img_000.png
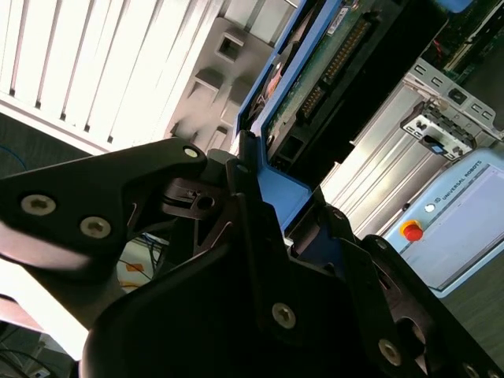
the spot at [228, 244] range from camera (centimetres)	8.8
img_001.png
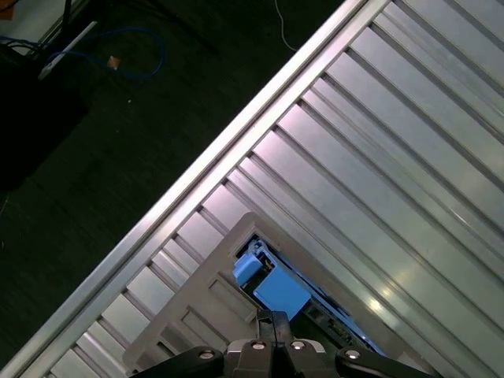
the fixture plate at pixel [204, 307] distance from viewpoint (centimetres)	31.9
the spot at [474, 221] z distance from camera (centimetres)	33.1
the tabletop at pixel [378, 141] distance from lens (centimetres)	33.7
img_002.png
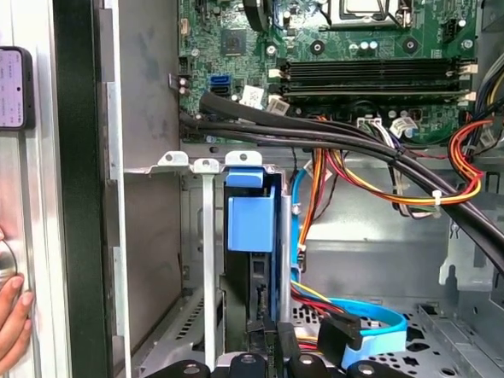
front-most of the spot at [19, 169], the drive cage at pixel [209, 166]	drive cage at pixel [209, 166]
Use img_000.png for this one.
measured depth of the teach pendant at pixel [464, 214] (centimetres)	52.6
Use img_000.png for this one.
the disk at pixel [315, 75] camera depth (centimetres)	13.2
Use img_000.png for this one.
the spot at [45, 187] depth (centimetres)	7.2
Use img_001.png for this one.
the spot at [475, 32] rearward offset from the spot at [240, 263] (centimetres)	13.7
